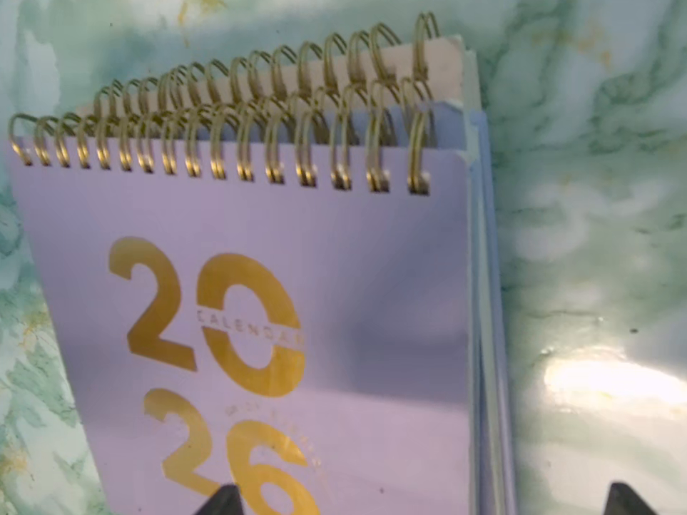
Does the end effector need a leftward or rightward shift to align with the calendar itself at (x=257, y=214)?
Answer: I'm going with left.
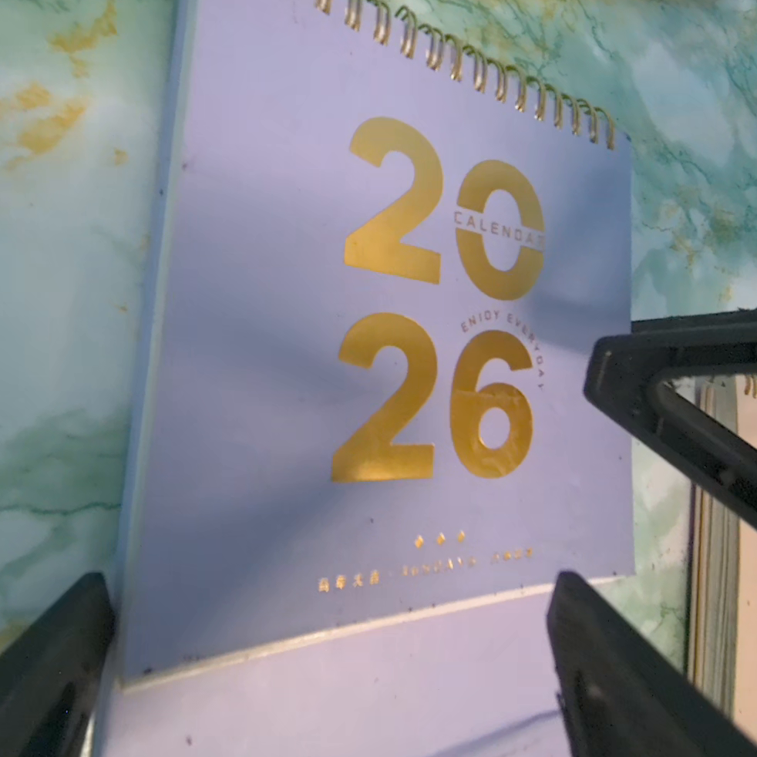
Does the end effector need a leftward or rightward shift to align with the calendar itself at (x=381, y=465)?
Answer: I'm going with right.
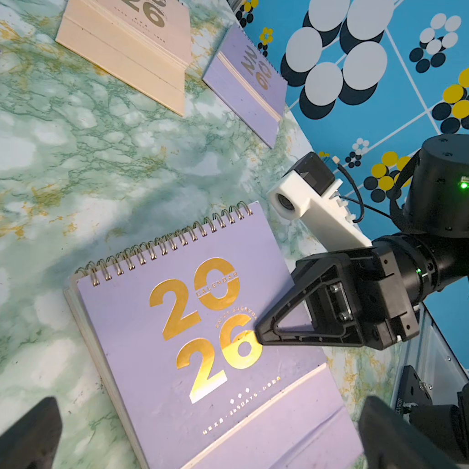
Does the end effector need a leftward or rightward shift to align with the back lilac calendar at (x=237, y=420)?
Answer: I'm going with right.
